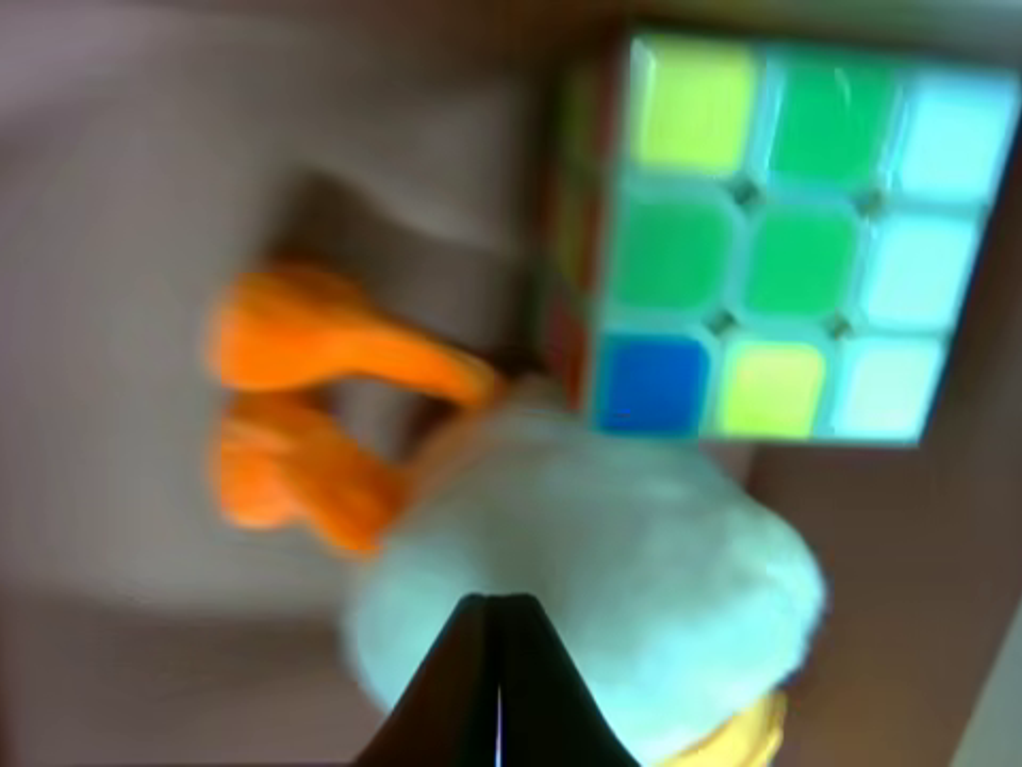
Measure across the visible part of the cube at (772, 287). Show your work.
Actual size ≈ 5.5 cm
Endpoints: (759, 439), (793, 44)
Apparent size = √((793 - 759)² + (439 - 44)²) = 396 px
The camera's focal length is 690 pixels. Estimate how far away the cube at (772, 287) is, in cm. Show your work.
Distance from the camera = focal length × actual size / apparent size = 690 × 5.5 / 396 = 9.6 cm
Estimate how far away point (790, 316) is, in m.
0.099
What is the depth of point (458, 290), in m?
0.151
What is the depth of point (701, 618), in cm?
10.2
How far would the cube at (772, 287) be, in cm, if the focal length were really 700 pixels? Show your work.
Distance from the camera = focal length × actual size / apparent size = 700 × 5.5 / 396 = 9.7 cm
